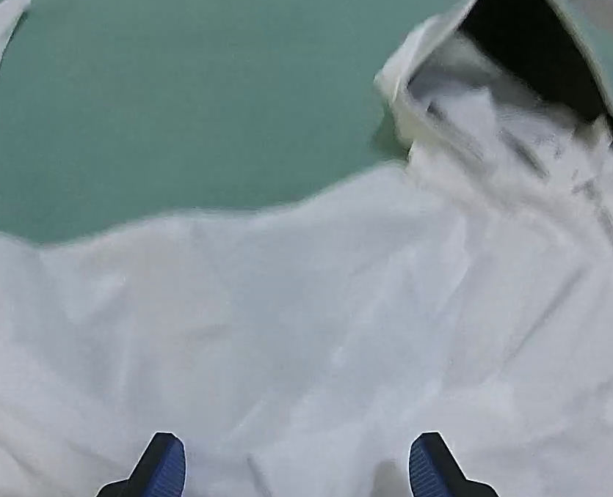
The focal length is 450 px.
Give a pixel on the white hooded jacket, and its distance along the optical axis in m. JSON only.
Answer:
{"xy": [376, 319], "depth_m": 0.157}

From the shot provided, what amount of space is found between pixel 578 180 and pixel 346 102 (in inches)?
6.24

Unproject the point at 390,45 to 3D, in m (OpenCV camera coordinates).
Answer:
(0.068, -0.169, 0.342)

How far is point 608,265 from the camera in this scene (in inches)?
8.51

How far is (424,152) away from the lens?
21.9cm

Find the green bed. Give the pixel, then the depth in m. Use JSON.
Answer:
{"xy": [193, 85], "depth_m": 0.246}

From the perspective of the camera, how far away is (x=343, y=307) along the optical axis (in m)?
0.158

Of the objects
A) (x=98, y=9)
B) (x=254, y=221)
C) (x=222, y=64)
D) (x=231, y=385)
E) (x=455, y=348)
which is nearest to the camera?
(x=231, y=385)

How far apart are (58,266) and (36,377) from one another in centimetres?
4.3

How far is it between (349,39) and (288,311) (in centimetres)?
26.2

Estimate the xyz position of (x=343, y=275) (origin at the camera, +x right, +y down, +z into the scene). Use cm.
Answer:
(1.4, 1.0, 16.7)

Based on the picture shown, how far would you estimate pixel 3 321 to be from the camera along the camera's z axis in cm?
12.1

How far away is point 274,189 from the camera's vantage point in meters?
0.201

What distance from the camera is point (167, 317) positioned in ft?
0.451

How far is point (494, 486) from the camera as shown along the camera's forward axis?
126mm

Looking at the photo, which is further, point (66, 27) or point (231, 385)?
point (66, 27)

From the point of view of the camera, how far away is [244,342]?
139 millimetres

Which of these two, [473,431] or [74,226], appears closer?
[473,431]

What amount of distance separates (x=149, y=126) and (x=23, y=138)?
0.223ft
